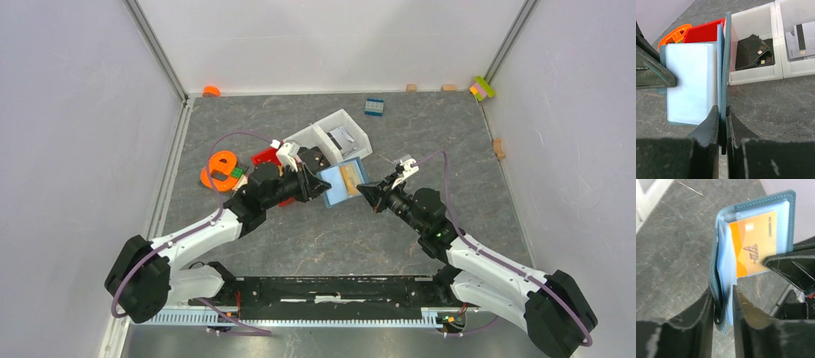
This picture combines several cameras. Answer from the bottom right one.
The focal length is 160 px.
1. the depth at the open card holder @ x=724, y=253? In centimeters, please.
12.8 cm
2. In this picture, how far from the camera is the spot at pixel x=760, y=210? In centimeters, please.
15.7 cm
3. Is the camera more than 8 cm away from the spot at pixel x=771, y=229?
yes
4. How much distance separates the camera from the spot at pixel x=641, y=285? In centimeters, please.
25.9 cm
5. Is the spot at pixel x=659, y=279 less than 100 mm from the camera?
no
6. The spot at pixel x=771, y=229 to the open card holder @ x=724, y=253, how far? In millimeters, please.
72 mm
